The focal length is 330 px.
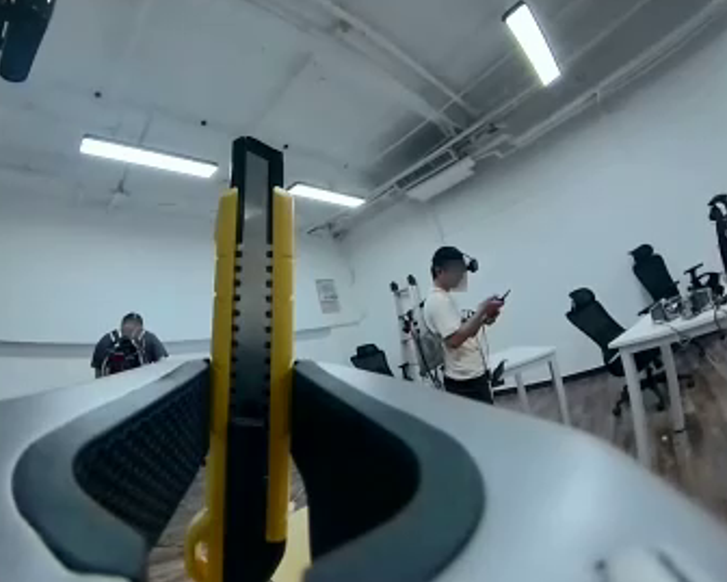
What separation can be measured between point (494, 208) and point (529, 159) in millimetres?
718

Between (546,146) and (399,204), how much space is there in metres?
2.114

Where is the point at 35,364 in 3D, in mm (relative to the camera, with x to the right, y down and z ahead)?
(-2833, 898, 2079)

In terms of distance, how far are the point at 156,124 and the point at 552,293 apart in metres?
4.495

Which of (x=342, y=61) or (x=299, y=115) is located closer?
(x=342, y=61)

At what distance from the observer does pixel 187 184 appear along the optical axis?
10.391 feet

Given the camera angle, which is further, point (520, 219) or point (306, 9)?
point (520, 219)

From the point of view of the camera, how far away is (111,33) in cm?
130.0

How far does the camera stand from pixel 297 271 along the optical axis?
4.714 m

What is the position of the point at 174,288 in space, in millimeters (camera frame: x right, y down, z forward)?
(-2062, 57, 3263)

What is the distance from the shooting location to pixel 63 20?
1024 millimetres

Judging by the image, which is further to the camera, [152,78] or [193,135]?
[193,135]

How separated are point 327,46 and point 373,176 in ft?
8.239

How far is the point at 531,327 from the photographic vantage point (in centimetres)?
393.2

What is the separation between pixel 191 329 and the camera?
11.054ft

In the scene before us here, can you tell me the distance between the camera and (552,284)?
12.330 feet

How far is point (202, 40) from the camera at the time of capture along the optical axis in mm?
1702
